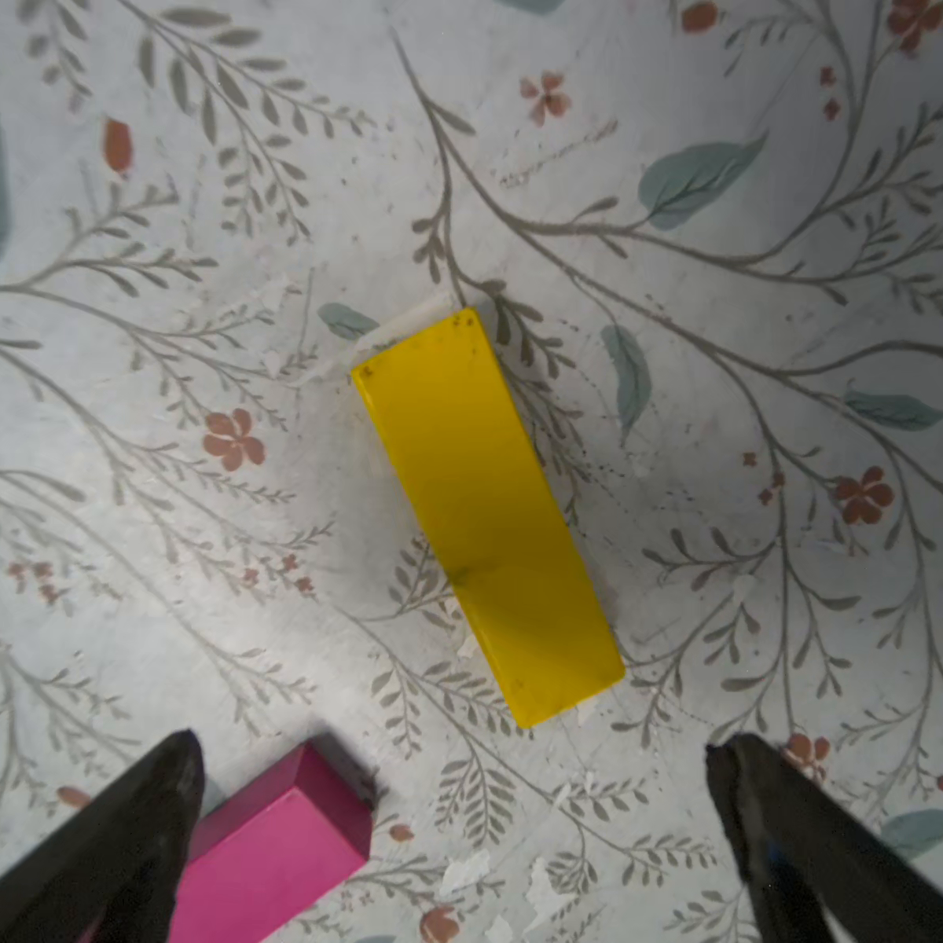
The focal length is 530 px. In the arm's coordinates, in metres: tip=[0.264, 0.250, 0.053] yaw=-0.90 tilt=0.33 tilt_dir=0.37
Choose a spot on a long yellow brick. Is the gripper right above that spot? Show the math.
Long yellow brick: at (485, 515)
Where the gripper would land: (460, 642)
Offset right in the image ≈ 0.004 m
Offset up in the image ≈ 0.036 m
Image right, in the arm's axes = (cos(yaw), sin(yaw)) = (cos(-0.90), sin(-0.90)) = (0.622, -0.783)
Image up, in the arm's axes = (-sin(yaw), cos(yaw)) = (0.783, 0.622)
Move = offset right × image right + offset up × image up = 0.004 × (0.622, -0.783) + 0.036 × (0.783, 0.622) = (0.031, 0.019) m
Goal = tip + move = (0.264, 0.250) + (0.031, 0.019) = (0.295, 0.269) m
Distance to move = √(0.031² + 0.019²) = 0.036 m
Lined up (within 0.02 m)? 0.036 ≥ 0.02, so no
